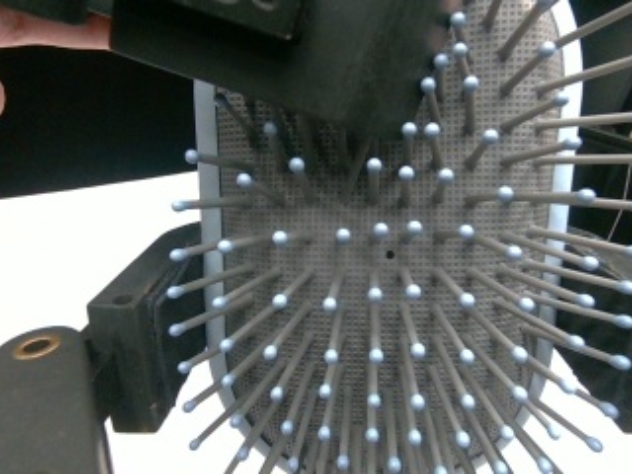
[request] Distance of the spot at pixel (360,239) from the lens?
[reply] Roughly 9.1 cm.
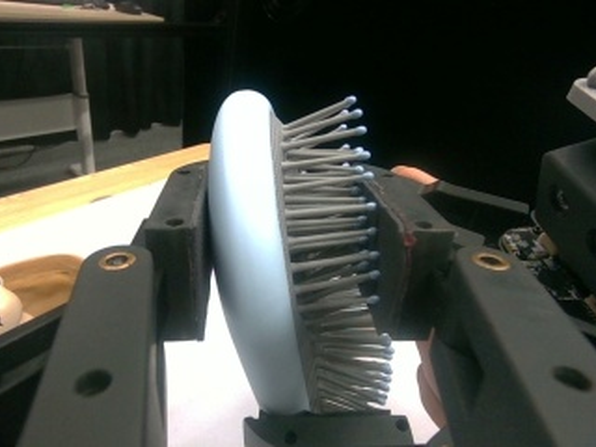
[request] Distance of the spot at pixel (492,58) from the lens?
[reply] Roughly 102.5 cm.
